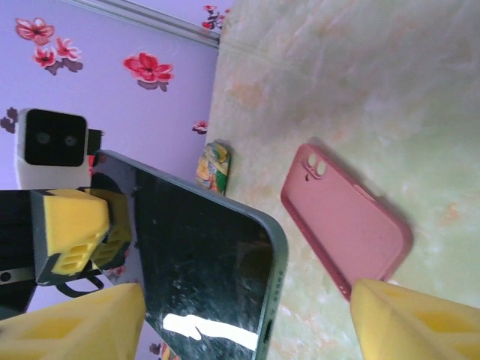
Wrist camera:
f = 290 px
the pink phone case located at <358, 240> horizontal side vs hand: Right.
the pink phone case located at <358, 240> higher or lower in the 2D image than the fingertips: Higher.
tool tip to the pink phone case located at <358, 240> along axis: 120 millimeters.
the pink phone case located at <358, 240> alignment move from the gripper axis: Right 90 millimeters, down 67 millimeters.
